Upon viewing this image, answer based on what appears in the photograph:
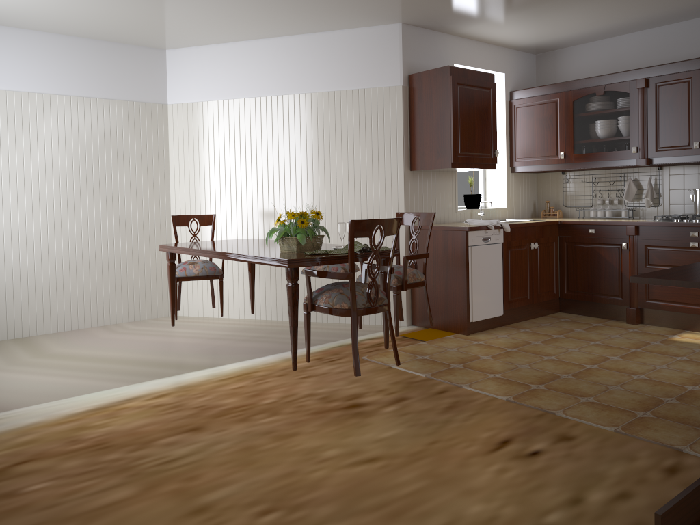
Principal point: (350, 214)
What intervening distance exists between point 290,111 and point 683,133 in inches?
122

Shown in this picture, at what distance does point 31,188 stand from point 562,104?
4525 millimetres

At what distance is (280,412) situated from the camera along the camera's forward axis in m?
2.98

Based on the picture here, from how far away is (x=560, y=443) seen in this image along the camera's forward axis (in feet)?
8.31

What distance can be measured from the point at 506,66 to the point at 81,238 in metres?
4.13

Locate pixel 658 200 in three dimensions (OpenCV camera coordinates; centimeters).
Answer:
(264, -12, 518)

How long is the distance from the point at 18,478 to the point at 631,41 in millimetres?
5426

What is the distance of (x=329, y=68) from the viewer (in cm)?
506

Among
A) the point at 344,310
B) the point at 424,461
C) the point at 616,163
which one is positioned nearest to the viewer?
the point at 424,461

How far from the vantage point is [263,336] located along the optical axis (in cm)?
465

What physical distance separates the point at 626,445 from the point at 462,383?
999 millimetres

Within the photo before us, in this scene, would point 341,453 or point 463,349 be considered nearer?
point 341,453

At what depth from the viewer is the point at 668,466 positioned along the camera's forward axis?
230 cm

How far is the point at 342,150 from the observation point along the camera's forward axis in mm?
5038

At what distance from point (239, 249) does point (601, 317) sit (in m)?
3.19

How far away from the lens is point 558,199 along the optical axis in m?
5.92

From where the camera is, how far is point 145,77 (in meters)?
5.43

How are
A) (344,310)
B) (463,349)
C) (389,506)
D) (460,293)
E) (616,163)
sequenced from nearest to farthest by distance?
(389,506) → (344,310) → (463,349) → (460,293) → (616,163)

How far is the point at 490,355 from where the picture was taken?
3.92 m

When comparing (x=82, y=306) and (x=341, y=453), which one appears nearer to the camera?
(x=341, y=453)

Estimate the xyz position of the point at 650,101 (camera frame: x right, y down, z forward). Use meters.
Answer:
(2.37, -0.89, 4.76)

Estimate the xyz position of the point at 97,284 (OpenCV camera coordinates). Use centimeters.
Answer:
(-216, 60, 516)

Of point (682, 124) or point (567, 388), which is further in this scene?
point (682, 124)
